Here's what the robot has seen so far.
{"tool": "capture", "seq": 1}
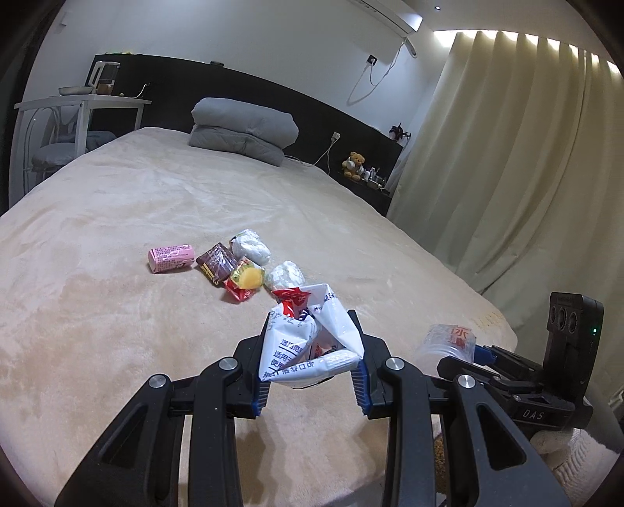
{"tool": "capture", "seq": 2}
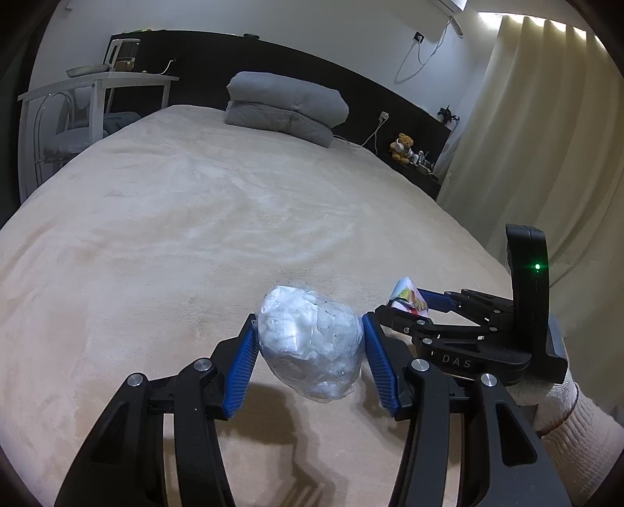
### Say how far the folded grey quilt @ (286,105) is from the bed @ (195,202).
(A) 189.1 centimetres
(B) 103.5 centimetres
B

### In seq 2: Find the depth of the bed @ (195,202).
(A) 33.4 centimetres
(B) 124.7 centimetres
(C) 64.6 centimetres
A

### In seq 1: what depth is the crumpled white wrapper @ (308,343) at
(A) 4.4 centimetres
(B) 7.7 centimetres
B

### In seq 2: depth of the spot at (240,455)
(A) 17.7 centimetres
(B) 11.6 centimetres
B

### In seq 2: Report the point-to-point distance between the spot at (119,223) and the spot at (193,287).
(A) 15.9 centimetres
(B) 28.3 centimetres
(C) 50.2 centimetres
A

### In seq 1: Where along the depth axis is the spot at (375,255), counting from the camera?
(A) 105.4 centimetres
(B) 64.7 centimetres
B

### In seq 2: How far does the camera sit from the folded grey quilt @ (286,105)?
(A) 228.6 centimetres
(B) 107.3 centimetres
B

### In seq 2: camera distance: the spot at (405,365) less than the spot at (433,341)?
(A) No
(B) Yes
B

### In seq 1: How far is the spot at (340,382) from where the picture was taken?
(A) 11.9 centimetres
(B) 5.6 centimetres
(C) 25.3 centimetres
C

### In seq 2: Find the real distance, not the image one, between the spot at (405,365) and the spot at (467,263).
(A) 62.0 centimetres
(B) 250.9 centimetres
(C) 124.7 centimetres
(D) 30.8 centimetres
A

